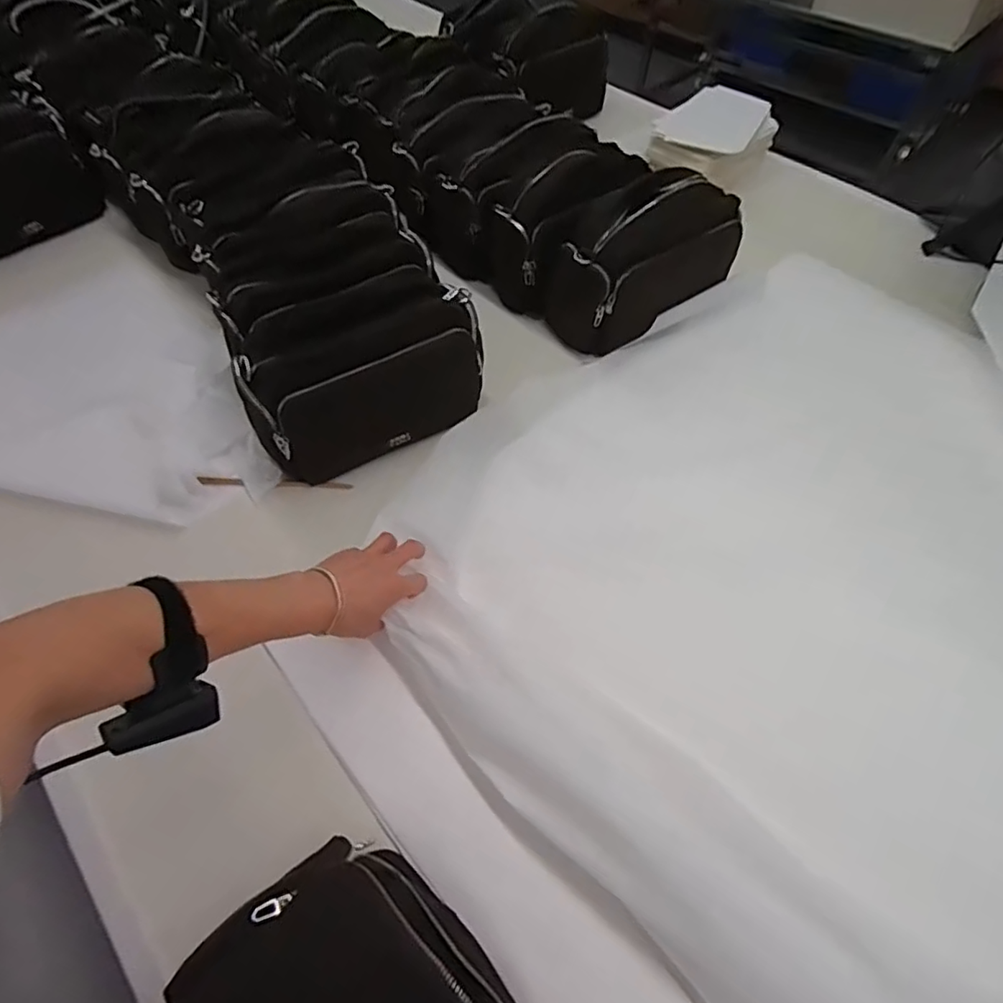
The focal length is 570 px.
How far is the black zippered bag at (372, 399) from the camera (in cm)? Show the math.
Edge pixels: (247, 419), (482, 347)
Physical span ≈ 28.1 cm
Span in pixels = √((482 - 247)² + (419 - 347)²) = 246 px
Distance = focal length · physical span / span in pixels = 570 · 28.1 / 246 = 65.1 cm
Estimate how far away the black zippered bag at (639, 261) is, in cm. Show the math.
Edge pixels: (544, 324), (735, 195)
Physical span ≈ 30.9 cm
Span in pixels = √((735 - 544)² + (324 - 195)²) = 230 px
Distance = focal length · physical span / span in pixels = 570 · 30.9 / 230 = 76.6 cm
